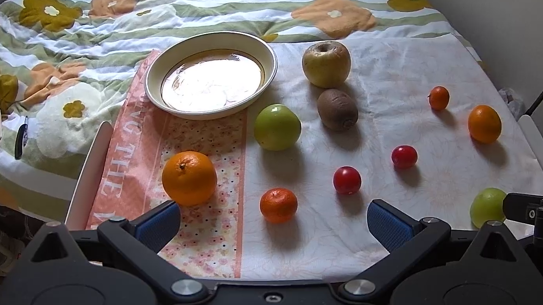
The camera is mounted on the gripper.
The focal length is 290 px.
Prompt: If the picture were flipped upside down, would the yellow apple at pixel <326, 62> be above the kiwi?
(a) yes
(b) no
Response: b

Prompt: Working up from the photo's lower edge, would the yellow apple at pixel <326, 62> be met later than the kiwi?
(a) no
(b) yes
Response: b

